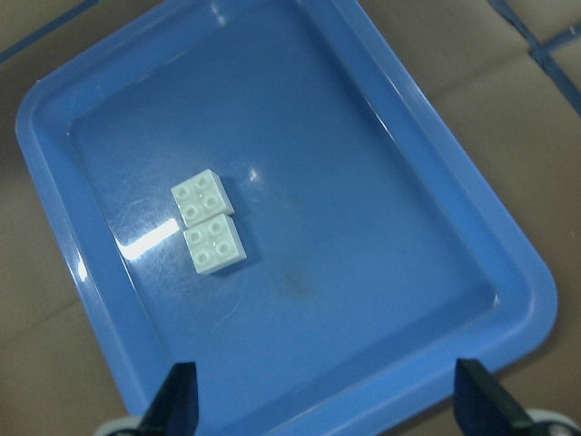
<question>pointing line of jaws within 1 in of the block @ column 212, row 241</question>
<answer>No</answer>
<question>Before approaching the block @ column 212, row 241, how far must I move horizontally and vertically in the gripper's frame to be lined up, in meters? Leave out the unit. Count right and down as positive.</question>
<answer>-0.07, -0.03</answer>
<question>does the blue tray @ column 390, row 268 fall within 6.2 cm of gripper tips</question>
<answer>No</answer>
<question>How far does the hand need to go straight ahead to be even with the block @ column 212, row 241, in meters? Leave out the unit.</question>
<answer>0.13</answer>
